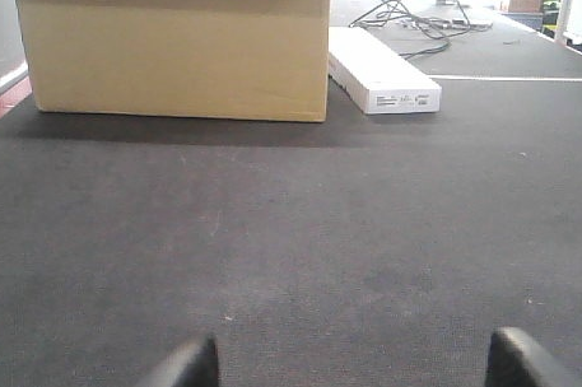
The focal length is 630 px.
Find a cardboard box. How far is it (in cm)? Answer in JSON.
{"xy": [157, 33], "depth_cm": 94.8}
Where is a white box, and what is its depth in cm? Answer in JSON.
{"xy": [377, 78], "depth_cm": 114.0}
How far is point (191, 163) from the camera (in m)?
0.85
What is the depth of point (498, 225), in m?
0.73
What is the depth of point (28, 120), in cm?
96.5
